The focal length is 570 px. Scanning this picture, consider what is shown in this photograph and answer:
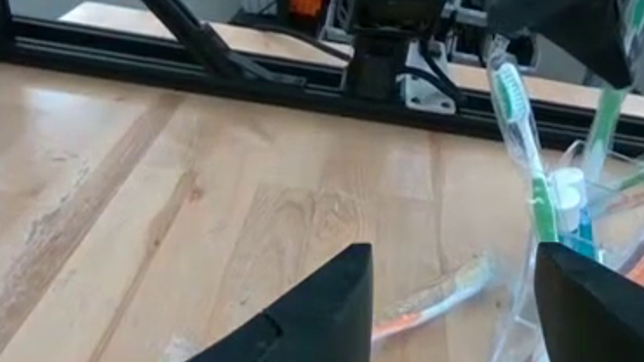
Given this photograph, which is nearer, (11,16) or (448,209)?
(448,209)

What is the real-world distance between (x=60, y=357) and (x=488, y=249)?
0.910 ft

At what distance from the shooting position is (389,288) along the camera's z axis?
14.50 inches

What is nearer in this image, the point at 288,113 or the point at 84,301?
the point at 84,301

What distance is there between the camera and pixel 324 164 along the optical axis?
479 mm

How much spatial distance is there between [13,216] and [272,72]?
0.27 meters

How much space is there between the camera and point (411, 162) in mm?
496

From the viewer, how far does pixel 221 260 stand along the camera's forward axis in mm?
376

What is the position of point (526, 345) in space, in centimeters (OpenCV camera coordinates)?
(12.7, 10.2, 33.7)

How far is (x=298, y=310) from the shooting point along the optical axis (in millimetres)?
77

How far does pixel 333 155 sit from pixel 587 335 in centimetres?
41.5

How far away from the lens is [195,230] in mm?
397

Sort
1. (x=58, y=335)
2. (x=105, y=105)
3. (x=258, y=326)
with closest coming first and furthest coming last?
(x=258, y=326), (x=58, y=335), (x=105, y=105)

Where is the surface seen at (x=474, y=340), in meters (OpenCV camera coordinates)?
(0.093, 0.097, 0.337)

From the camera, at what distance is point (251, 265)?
0.38 metres

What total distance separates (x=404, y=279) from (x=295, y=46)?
1.189 ft

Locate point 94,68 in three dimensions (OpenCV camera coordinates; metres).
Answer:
(-0.208, -0.105, 0.555)

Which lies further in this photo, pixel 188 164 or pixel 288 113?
pixel 288 113

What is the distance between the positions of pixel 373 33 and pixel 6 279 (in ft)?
1.10

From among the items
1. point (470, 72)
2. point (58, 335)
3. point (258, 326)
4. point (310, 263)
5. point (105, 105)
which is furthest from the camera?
point (470, 72)

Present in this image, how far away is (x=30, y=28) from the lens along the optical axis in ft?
1.92

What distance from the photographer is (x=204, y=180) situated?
44.4 cm

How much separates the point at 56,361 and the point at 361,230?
0.20 meters
